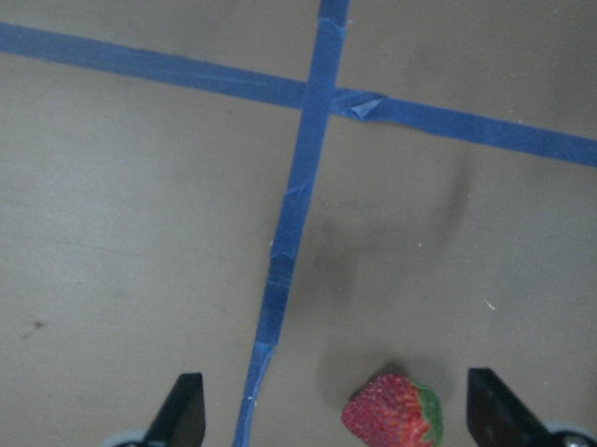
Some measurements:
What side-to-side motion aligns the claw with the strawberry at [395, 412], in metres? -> 0.024 metres right.
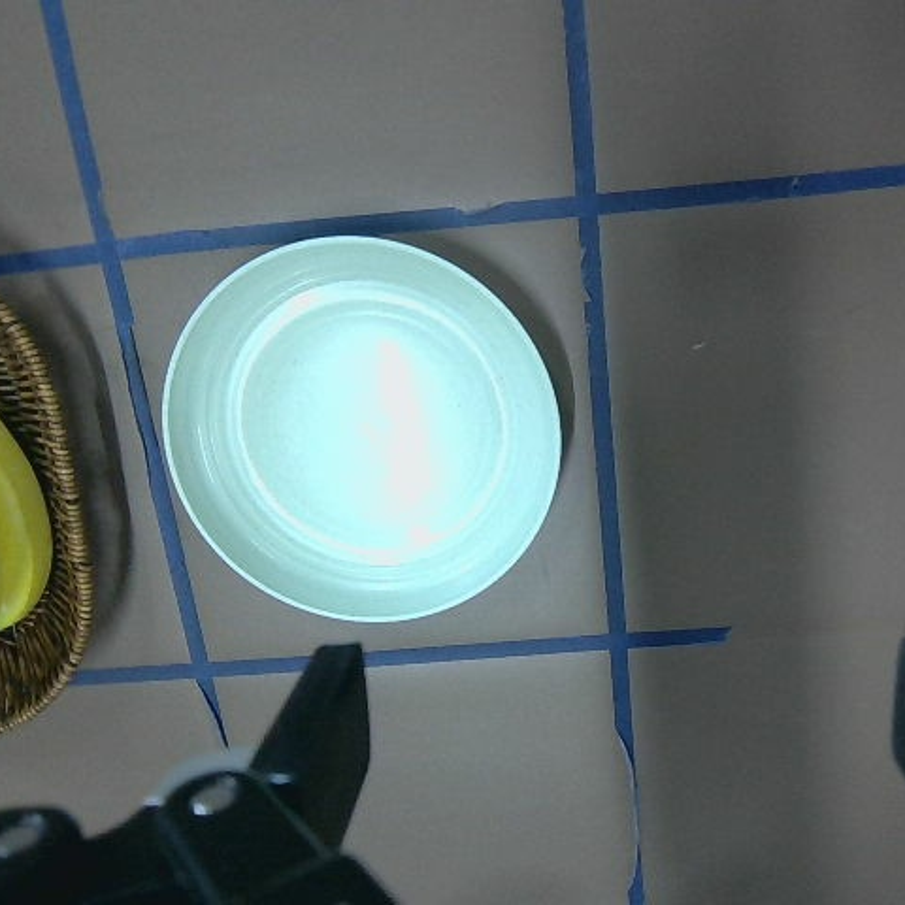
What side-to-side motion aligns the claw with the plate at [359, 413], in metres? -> 0.124 metres left.
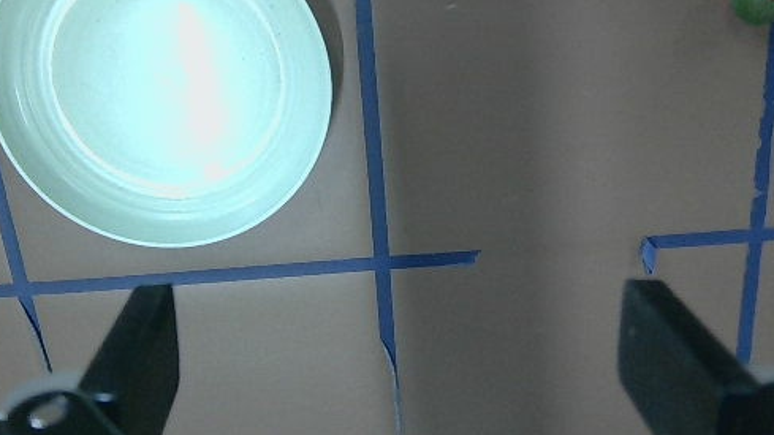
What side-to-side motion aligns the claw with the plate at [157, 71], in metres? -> 0.127 metres left.
